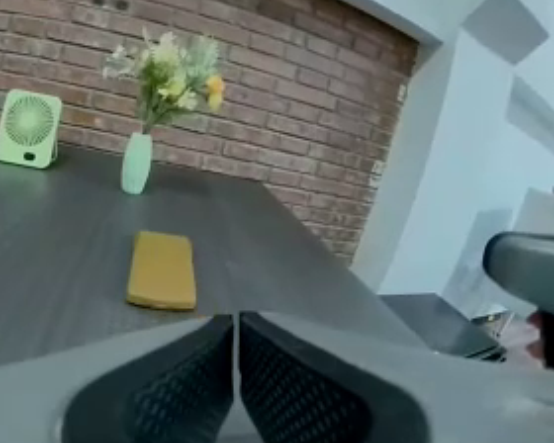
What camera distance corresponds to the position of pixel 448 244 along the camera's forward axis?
3.914 ft

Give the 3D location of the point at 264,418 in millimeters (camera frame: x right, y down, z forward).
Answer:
(-3, 68, 97)

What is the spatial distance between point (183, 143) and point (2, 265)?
68.1cm

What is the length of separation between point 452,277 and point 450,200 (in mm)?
620

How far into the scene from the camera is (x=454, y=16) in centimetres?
83.7

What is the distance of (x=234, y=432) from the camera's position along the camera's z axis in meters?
0.221

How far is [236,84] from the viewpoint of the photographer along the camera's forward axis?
0.854m

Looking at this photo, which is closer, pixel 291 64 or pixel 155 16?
pixel 155 16

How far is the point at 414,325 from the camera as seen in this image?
3.138 feet

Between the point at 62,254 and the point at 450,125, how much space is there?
116.6cm

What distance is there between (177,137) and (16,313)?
2.393 feet

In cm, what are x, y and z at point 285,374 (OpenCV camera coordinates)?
(0.3, 4.5, 8.5)

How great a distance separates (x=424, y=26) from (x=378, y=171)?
0.567m

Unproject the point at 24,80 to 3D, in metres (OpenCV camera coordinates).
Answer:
(-0.731, -0.388, 0.621)

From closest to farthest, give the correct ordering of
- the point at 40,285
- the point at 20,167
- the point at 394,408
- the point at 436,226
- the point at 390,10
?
the point at 394,408
the point at 40,285
the point at 20,167
the point at 390,10
the point at 436,226

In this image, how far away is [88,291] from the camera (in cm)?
29.2

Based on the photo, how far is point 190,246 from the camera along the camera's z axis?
42.6 centimetres

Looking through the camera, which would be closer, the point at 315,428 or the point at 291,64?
the point at 315,428

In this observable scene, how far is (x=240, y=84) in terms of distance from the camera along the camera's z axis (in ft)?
2.815

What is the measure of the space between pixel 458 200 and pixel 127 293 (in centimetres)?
121.3

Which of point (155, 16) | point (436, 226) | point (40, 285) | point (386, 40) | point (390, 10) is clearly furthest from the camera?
point (436, 226)

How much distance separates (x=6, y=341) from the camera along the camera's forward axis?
0.636 ft
